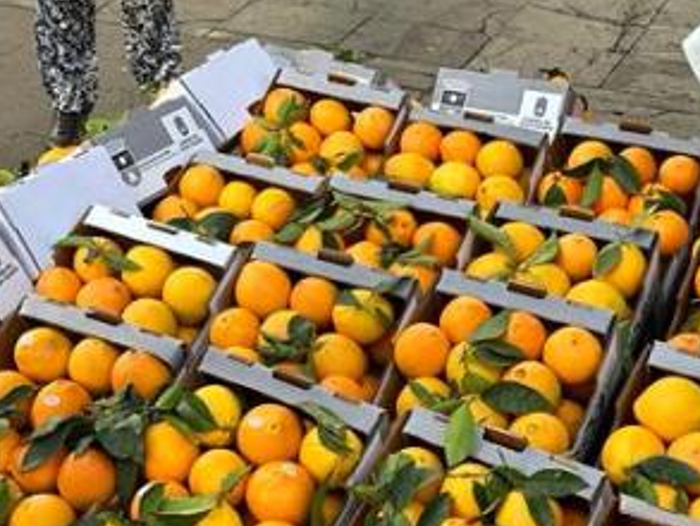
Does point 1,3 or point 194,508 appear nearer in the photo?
point 194,508

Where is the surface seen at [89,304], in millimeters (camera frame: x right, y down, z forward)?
(-570, 92, 3125)

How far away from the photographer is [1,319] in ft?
10.5

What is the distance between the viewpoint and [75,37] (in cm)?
466

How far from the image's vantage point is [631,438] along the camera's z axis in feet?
8.64

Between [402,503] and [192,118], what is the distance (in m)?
1.65

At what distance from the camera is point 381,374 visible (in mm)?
3107

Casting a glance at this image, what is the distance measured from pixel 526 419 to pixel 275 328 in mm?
586

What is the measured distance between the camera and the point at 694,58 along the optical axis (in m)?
3.54

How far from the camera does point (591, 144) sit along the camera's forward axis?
361 cm

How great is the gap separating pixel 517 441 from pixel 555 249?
0.70 metres

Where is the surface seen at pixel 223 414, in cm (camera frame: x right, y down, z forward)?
(-25, 30, 280)

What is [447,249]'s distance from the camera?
336 centimetres

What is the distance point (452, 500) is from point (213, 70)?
5.99 ft

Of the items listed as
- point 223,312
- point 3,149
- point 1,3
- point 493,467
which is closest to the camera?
point 493,467

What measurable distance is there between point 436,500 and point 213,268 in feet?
3.12

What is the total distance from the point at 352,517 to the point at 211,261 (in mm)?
875

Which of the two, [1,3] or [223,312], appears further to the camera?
[1,3]

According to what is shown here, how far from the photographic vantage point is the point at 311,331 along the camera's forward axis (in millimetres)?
2938

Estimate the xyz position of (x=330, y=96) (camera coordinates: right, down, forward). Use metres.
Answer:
(-0.05, -0.47, 4.04)

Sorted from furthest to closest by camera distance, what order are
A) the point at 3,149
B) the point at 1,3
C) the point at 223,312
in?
the point at 1,3
the point at 3,149
the point at 223,312

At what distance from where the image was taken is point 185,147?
3.78 meters
